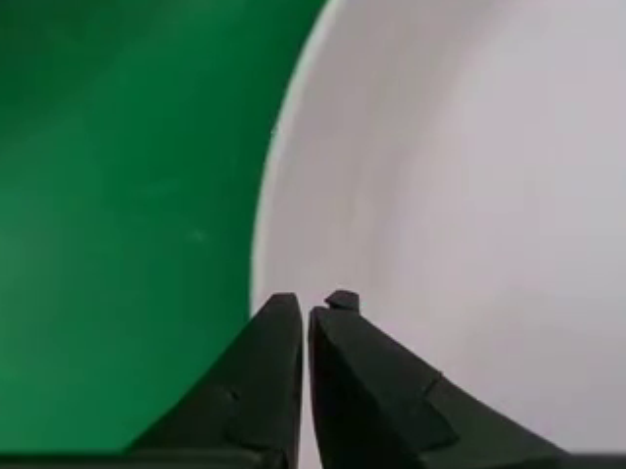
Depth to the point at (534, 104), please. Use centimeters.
That's 18.2 centimeters.

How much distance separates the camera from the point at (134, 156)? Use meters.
The camera is 0.165 meters from the point at (134, 156).

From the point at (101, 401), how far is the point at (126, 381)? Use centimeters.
Close to 1.0 centimeters.

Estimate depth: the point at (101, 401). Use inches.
Around 7.3 inches.

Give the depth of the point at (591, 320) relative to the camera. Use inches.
Looks like 8.0 inches.

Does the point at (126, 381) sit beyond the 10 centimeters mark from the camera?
Yes.

